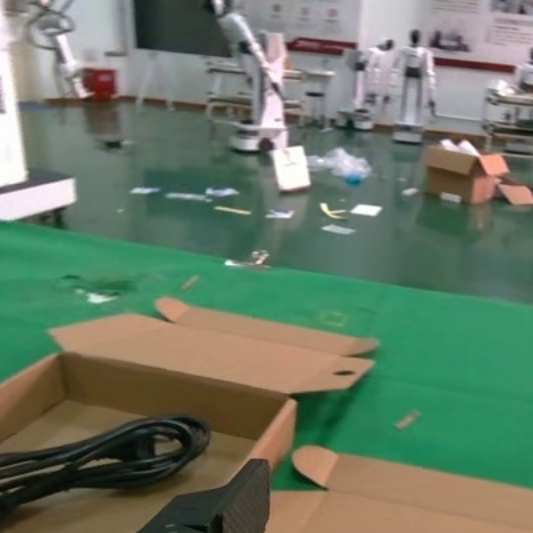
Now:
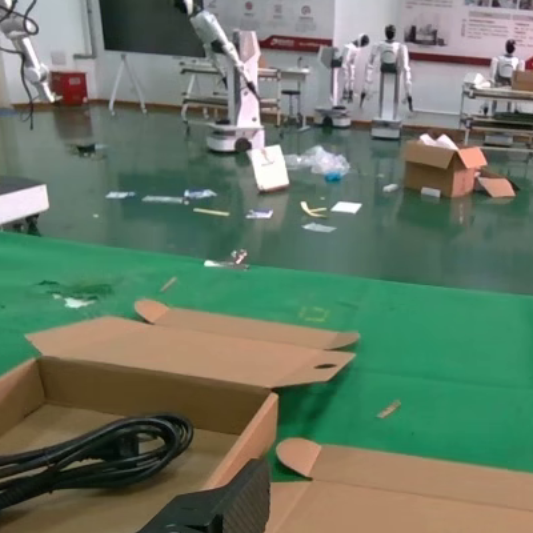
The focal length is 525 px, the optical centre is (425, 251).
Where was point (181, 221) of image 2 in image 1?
[203, 219]
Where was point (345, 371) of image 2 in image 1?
[364, 378]
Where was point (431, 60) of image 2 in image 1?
[454, 66]
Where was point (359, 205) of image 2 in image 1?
[378, 208]
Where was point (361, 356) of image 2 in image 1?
[380, 364]
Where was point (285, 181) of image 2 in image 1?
[306, 182]
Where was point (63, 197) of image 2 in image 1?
[89, 191]
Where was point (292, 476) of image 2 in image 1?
[308, 485]
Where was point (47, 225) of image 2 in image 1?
[73, 219]
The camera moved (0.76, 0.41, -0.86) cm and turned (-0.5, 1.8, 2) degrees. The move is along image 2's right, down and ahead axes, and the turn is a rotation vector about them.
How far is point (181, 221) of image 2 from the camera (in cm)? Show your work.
Same point in image 1: (203, 219)
Lens distortion: small
With the camera's turn undone = (203, 219) rotated by (0.5, -1.8, -2) degrees = (182, 222)
Disparity in x = 182 - 181 = 1 px, too small to triangulate
Depth by eye: about 340.6 cm
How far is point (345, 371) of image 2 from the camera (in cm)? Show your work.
Same point in image 1: (364, 378)
Lens distortion: small
With the camera's turn undone = (364, 378) rotated by (0.5, -1.8, -2) degrees = (352, 376)
Disparity in x = 352 - 345 = 7 px, too small to triangulate
Depth by eye: about 59.7 cm
